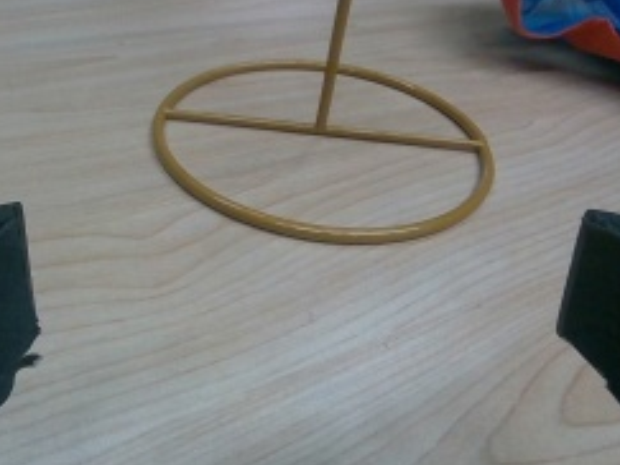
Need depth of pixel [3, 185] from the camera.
Around 21 centimeters.
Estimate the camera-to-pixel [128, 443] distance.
About 14 centimeters from the camera.
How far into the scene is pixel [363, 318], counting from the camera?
Approximately 18 centimeters.
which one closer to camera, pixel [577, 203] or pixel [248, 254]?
I'd say pixel [248, 254].
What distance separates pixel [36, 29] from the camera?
Maybe 33 centimeters.
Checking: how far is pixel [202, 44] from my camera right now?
34 centimeters.
